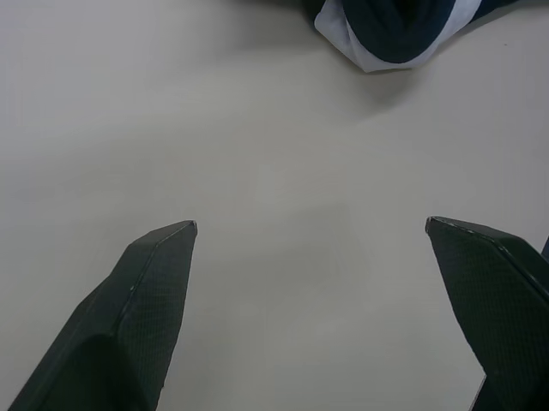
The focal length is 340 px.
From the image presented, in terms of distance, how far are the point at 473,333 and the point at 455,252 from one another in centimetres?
1.9

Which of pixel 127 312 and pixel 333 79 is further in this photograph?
pixel 333 79

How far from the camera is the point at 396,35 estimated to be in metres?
0.17

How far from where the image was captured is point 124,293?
0.06 m

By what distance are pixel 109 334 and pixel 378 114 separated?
16.3 centimetres

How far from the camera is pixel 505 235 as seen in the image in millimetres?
76

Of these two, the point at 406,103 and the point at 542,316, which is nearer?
the point at 542,316

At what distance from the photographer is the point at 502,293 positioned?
0.07 m

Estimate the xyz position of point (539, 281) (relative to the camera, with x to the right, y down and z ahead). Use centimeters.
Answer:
(4.9, 1.4, 6.2)

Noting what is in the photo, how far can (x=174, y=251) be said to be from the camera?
8.2 cm

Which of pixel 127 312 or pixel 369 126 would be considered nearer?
pixel 127 312

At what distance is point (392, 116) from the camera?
177 millimetres

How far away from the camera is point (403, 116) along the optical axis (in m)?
0.18

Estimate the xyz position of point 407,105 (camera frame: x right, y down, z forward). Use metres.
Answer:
(0.071, -0.054, 0.178)

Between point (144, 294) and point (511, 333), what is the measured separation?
0.07m

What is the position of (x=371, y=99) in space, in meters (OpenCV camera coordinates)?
(0.052, -0.058, 0.181)

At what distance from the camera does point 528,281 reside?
0.06 m

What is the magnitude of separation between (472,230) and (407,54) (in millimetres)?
131

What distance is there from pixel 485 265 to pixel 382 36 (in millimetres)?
146

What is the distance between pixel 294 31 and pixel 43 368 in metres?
0.20

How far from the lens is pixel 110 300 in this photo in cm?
6.0
